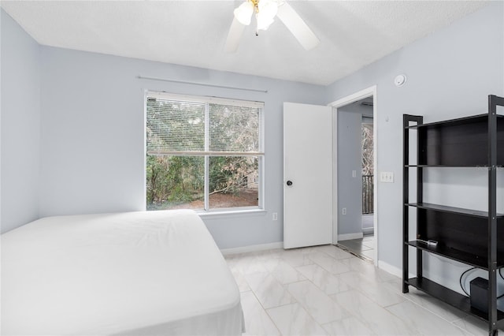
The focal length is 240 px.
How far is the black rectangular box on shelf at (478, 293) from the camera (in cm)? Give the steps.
Edges: (479, 277), (479, 311)
Physical size ≈ 24.3 cm
Apparent size = 311 - 277 = 34 px
Distance = focal length * physical size / apparent size = 240 * 24.3 / 34 = 171.5 cm
